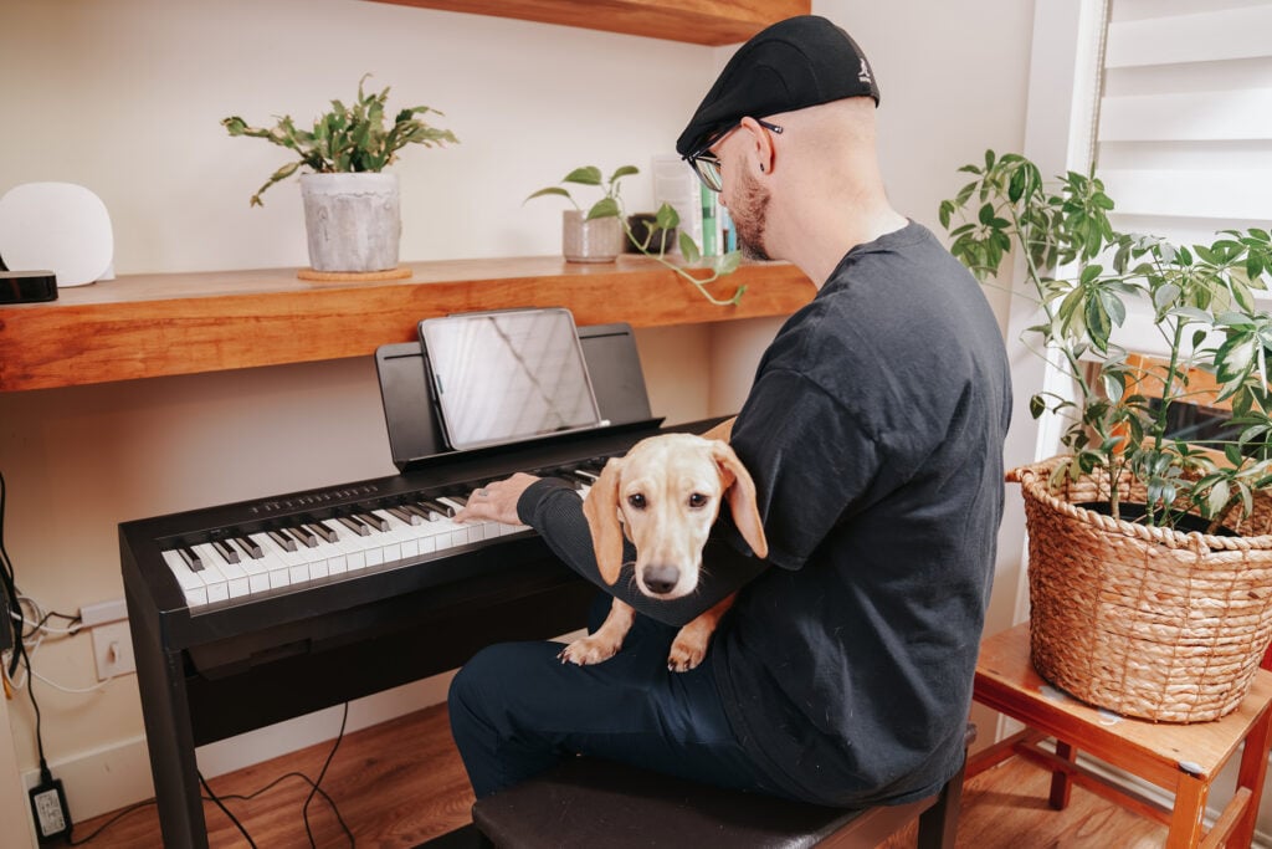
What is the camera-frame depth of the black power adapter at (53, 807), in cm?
185.6
